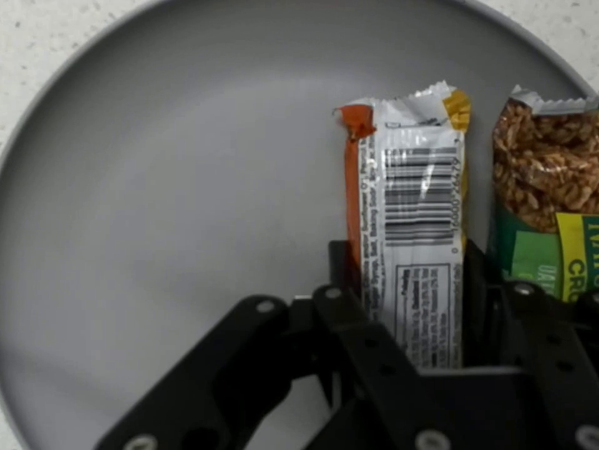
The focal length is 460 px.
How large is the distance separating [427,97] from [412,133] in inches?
0.51

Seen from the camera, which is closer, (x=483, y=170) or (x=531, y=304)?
(x=531, y=304)

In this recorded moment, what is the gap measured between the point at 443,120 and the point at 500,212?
1.44 inches

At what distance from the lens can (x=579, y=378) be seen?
0.08m

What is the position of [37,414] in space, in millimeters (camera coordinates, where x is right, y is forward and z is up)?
(-113, 202, -82)

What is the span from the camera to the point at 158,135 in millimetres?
180

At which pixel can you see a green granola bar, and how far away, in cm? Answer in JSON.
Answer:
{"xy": [562, 175], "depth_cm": 13.7}

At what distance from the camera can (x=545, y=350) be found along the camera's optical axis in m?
0.09

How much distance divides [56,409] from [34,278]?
0.06 metres

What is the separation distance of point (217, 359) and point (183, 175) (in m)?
0.10

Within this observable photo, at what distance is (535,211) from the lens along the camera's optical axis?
14.2cm

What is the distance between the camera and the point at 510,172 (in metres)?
0.14

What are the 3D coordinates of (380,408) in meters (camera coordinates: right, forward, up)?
(0.014, 0.076, -0.031)

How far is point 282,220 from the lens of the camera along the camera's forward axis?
0.18 m

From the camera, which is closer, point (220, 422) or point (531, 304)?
point (220, 422)

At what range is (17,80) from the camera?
186 mm

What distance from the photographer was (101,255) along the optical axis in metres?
0.19
